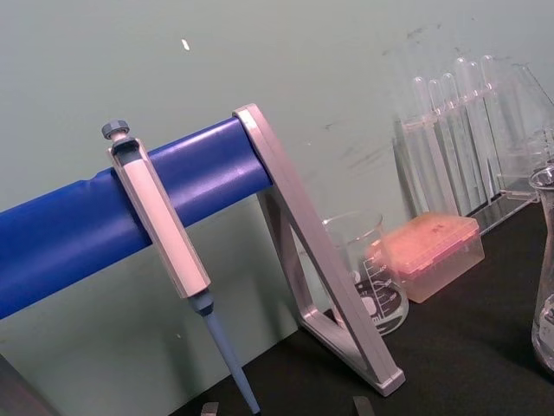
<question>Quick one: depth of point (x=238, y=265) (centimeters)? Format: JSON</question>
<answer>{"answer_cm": 50.3}</answer>
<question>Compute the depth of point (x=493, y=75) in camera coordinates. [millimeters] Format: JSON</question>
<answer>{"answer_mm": 667}</answer>
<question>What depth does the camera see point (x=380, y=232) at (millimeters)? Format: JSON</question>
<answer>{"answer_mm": 460}</answer>
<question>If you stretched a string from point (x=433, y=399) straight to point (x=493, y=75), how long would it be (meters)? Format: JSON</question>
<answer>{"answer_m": 0.612}</answer>
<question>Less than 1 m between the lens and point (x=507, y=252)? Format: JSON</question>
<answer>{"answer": true}</answer>
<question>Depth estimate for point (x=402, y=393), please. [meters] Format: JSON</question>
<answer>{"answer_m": 0.375}</answer>
